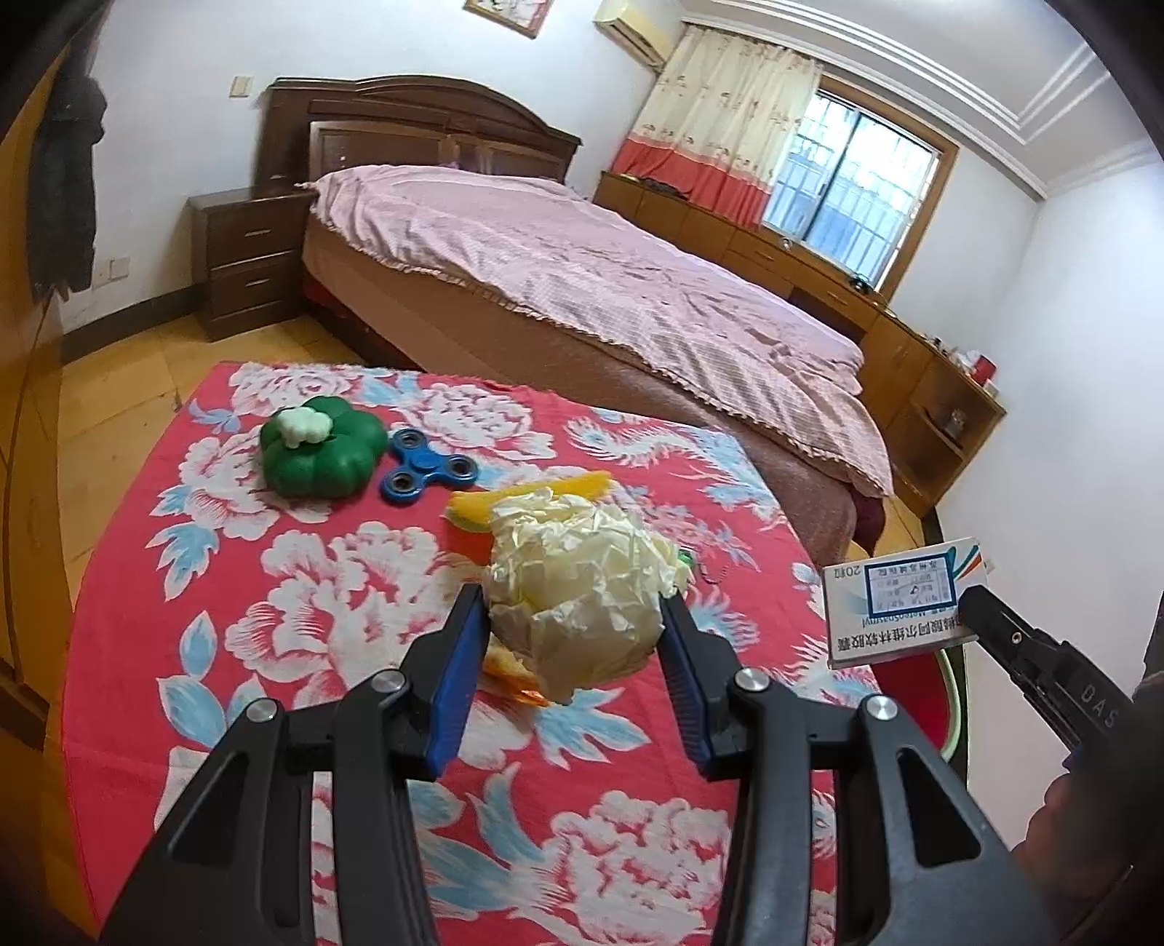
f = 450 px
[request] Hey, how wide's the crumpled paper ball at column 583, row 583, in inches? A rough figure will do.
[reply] 2
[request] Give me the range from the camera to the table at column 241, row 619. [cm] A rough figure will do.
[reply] 18
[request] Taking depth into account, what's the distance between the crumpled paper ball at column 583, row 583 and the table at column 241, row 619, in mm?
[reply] 199
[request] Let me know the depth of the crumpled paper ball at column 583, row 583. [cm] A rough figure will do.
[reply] 10
